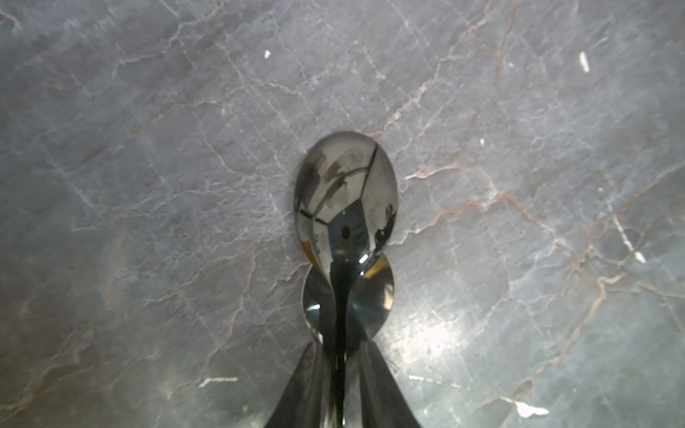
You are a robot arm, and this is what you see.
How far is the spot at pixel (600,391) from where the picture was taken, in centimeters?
11cm
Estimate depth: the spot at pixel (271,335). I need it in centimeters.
10cm
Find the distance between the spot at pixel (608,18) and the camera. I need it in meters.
0.11m
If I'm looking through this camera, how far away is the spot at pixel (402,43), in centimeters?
10cm
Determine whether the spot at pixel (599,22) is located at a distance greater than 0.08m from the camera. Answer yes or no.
yes
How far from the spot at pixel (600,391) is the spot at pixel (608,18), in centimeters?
16cm
